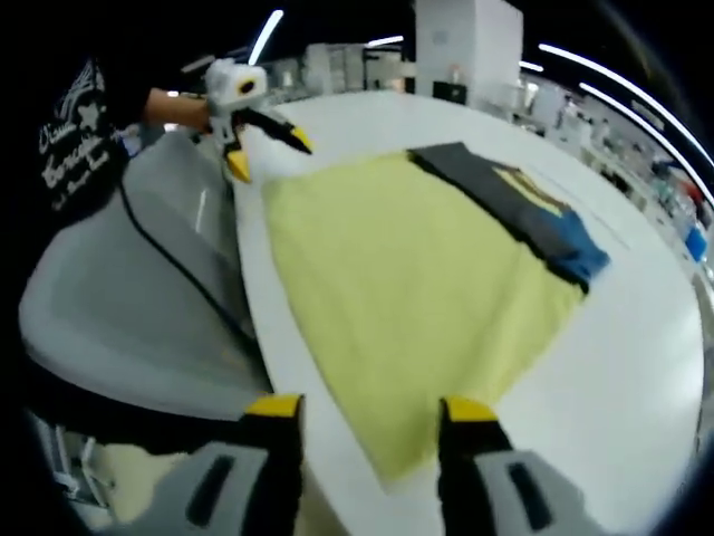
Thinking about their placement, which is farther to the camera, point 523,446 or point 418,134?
point 418,134

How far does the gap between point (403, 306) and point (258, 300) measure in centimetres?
11.8

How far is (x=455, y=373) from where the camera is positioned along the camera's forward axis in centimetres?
14.0

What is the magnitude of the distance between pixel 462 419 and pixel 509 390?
0.08 m

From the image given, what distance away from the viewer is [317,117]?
0.64 meters

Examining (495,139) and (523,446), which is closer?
(523,446)

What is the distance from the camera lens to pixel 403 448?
113 millimetres

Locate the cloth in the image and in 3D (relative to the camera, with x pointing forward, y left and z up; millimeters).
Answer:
(413,289), at (182, -37, 0)

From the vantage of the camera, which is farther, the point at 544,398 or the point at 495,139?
the point at 495,139

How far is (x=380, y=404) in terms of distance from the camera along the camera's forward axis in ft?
0.43

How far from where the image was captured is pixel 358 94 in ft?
3.94

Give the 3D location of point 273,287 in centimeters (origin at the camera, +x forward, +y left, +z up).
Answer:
(18.9, 7.9, 0.1)

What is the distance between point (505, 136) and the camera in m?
0.55

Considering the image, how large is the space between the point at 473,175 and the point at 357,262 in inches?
9.84

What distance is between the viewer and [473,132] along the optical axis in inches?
20.48

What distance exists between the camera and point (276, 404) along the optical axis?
9.1cm

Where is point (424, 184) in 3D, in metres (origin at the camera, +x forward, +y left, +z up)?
(0.286, -0.077, 0.140)

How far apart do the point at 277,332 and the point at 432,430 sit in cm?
12.6
